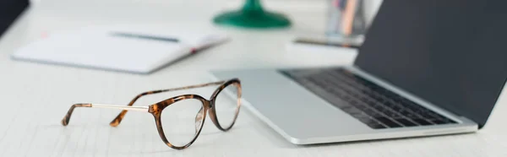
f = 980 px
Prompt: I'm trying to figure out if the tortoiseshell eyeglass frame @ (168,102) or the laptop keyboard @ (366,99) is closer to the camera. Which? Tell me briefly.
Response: The tortoiseshell eyeglass frame, I think.

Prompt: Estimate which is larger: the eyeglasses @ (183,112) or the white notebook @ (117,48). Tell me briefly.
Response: Looks like the white notebook.

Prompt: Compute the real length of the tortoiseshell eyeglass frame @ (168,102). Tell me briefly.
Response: I make the tortoiseshell eyeglass frame @ (168,102) about 15.5 centimeters.

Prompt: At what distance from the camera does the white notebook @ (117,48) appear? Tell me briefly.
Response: Roughly 115.5 centimeters from the viewpoint.

